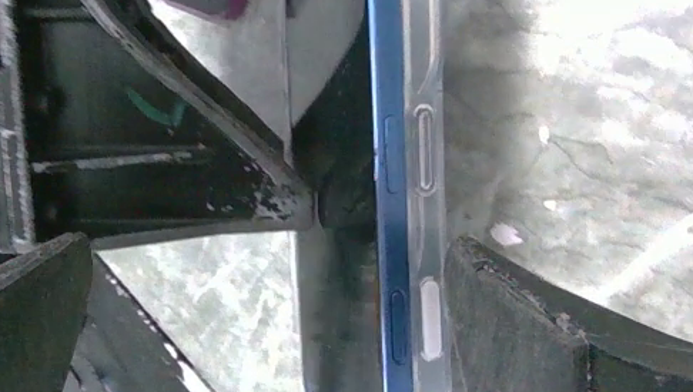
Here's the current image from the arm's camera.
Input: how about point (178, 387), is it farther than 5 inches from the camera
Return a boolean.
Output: True
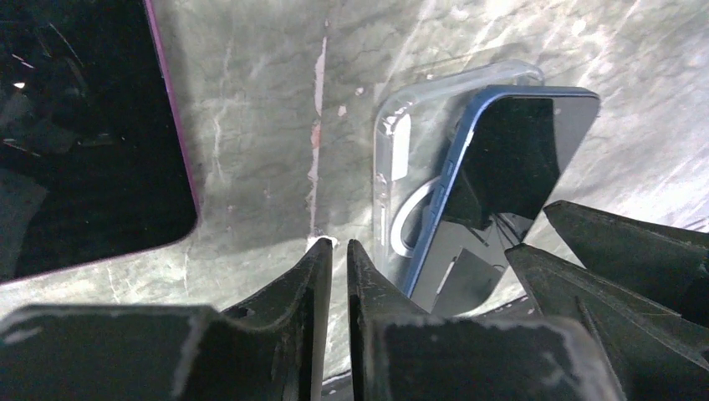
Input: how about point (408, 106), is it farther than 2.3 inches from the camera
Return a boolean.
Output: True
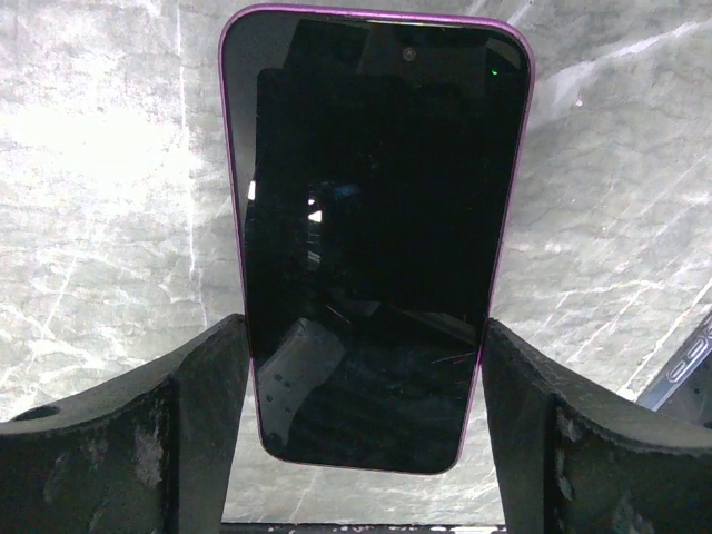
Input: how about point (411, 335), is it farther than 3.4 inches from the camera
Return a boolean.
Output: True
